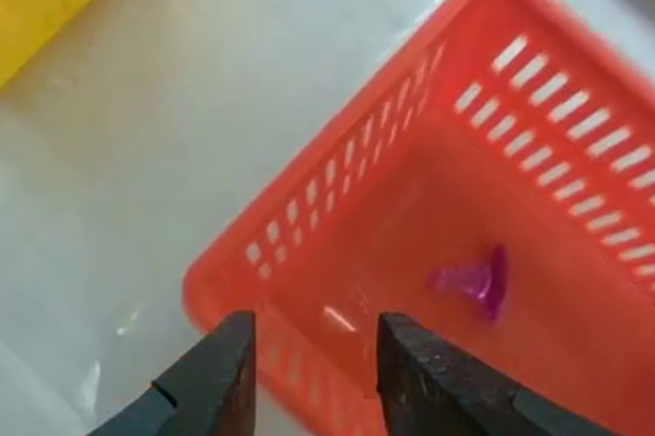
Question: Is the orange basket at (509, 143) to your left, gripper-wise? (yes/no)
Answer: no

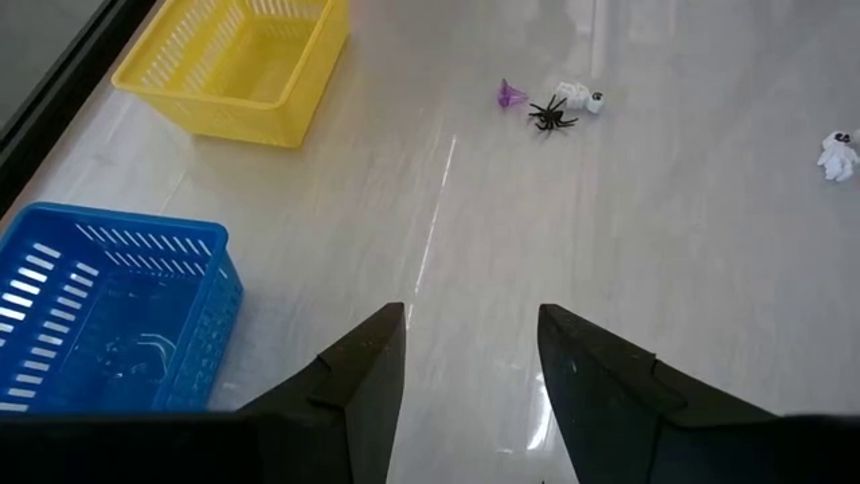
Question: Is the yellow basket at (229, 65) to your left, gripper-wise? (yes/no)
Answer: yes

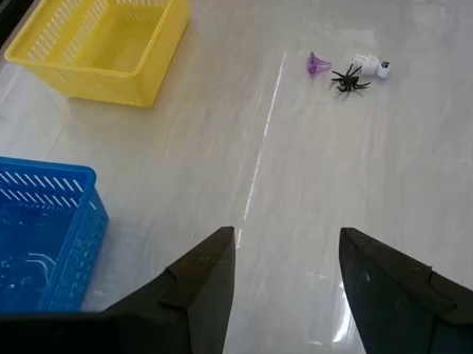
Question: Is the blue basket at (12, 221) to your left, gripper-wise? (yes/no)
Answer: yes

